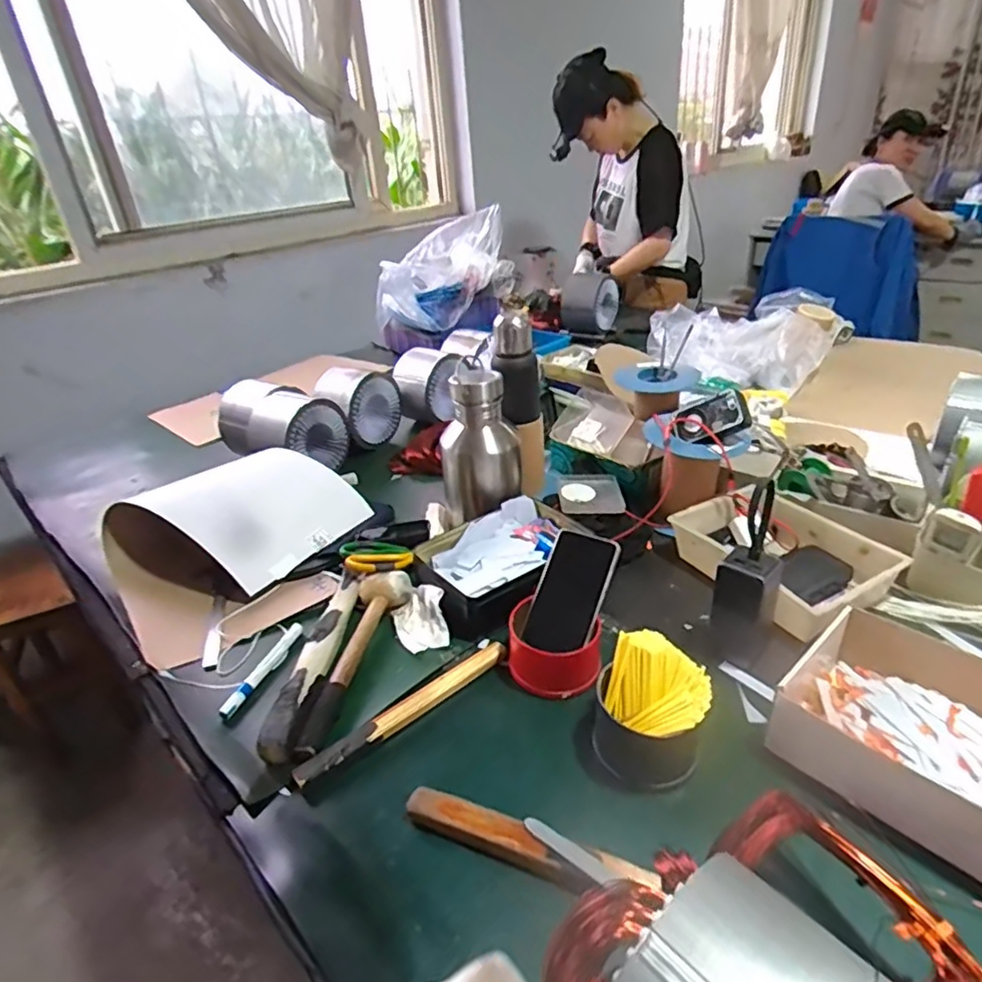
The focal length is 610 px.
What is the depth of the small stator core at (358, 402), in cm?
125.4
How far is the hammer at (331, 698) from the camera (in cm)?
70.1
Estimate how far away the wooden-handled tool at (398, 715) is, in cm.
64.6
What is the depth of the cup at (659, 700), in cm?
58.3
